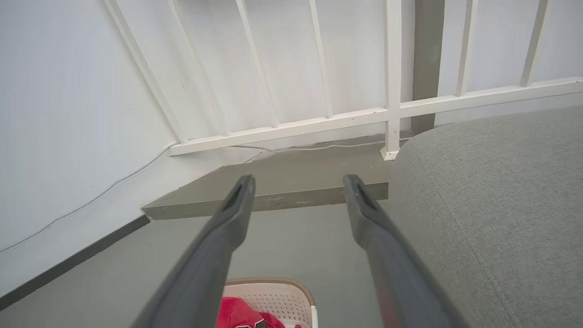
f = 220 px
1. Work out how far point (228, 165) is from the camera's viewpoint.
roughly 106.9 centimeters
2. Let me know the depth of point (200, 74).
roughly 72.9 centimeters
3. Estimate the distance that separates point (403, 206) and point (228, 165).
roughly 84.9 centimeters
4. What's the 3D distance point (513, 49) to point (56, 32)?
roughly 138.0 centimeters
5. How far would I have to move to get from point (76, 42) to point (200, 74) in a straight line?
roughly 37.1 centimeters
